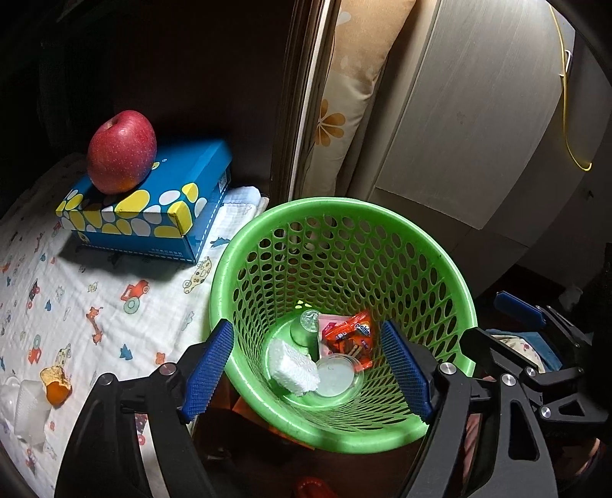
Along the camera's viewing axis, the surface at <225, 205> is 30.8 cm out.
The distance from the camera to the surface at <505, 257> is 62.6 cm.
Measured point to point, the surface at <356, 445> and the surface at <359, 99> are 60.8 cm apart.
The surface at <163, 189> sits 19.5 cm from the camera.
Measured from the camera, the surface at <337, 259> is 34.1 cm away.
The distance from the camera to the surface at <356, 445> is 12.0 cm.
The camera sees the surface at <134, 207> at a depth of 17.8 cm.
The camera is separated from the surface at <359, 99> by 44.9 cm.
